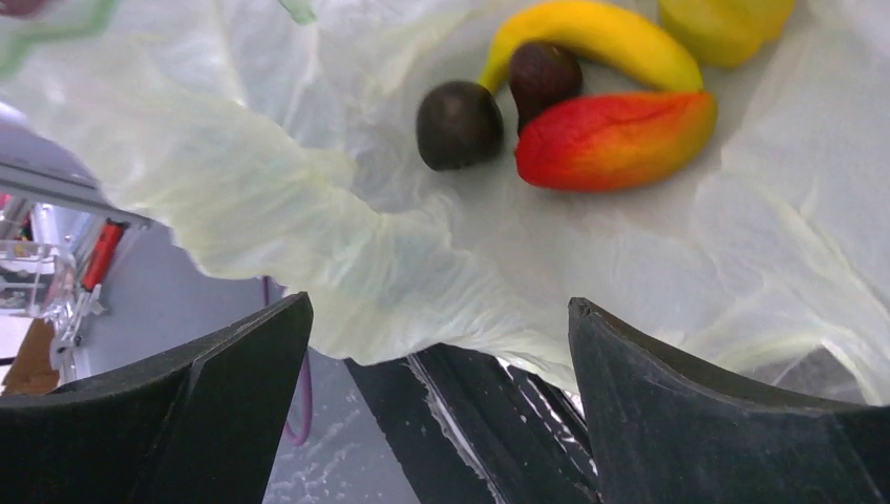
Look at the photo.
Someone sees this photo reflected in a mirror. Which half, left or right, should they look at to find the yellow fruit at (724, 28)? Left.
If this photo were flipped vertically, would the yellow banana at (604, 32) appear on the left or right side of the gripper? Right.
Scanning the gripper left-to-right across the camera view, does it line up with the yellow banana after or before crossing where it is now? After.
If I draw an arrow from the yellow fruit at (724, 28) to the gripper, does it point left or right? Left.
